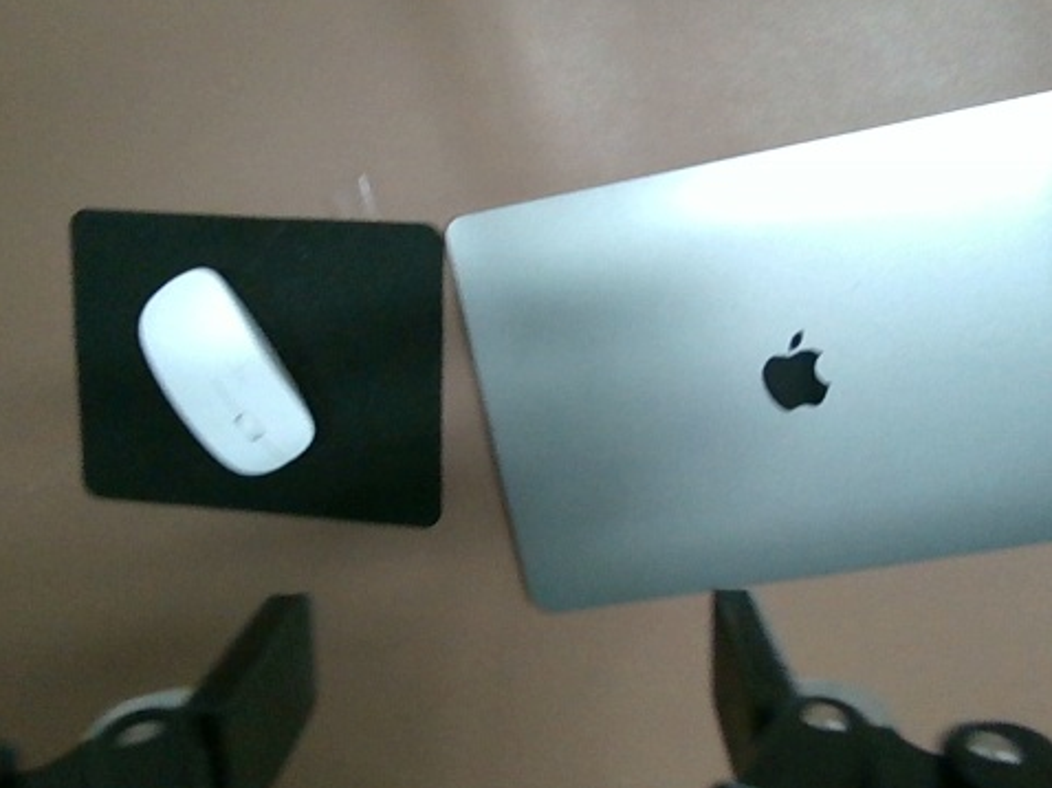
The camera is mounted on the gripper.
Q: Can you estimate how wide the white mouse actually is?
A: I'd put it at 6.0 cm.
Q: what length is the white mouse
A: Maybe 11.0 cm.
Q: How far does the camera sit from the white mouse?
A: Approximately 43.4 cm.
